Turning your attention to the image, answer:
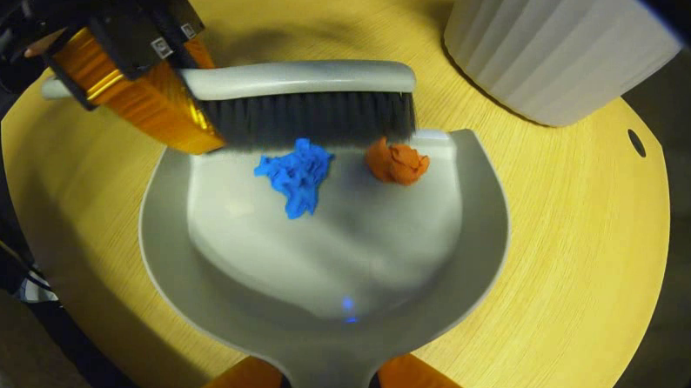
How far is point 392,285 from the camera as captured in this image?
157 mm

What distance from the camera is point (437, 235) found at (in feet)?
0.56

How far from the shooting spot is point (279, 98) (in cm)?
15.8

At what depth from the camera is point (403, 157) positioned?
0.568ft

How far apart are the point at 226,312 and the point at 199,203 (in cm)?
8.5

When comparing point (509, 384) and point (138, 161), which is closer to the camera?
point (509, 384)

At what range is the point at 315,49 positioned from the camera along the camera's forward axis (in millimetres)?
249

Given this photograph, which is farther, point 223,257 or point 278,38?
point 278,38

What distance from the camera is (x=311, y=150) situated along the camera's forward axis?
17.8 cm

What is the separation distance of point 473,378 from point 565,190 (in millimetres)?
199

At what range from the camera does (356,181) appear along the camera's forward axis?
0.594ft

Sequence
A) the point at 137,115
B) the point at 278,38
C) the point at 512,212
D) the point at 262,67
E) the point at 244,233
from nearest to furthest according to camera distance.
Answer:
the point at 137,115 < the point at 262,67 < the point at 244,233 < the point at 512,212 < the point at 278,38

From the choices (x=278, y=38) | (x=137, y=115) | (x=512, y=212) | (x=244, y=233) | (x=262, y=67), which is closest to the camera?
(x=137, y=115)

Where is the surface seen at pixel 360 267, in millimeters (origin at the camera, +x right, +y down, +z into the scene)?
(10, 50, 162)

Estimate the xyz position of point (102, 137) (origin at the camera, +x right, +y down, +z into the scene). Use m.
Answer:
(-0.268, -0.083, 0.217)

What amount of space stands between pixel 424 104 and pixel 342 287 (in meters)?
0.18

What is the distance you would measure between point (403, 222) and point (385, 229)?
0.01 metres

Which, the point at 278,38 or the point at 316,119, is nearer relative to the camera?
the point at 316,119

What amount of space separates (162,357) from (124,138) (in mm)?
239

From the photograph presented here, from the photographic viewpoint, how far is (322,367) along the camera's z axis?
0.10m

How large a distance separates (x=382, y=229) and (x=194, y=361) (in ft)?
0.58

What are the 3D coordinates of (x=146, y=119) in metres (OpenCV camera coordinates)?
(-0.098, -0.046, 0.110)

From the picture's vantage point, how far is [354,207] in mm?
176
